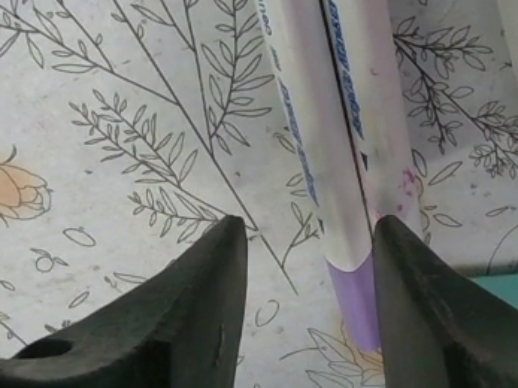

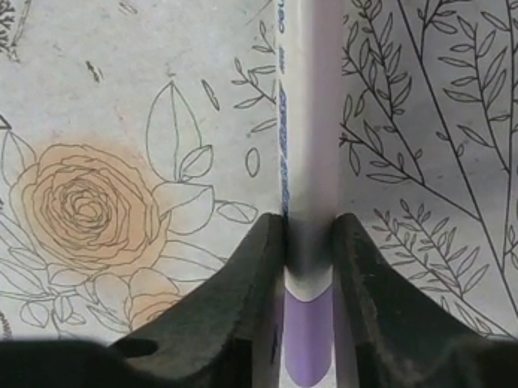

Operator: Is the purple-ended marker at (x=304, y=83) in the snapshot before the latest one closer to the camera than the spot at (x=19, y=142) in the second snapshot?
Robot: Yep.
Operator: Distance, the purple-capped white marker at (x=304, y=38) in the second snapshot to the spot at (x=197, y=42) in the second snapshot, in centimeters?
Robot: 3.7 centimetres.
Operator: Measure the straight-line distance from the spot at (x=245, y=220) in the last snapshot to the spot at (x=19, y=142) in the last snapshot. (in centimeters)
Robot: 6.0 centimetres.
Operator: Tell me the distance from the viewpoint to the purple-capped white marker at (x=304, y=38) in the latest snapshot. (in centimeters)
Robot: 11.4 centimetres.
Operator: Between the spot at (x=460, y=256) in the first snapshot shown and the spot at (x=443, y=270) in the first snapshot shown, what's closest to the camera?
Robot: The spot at (x=443, y=270) in the first snapshot shown.
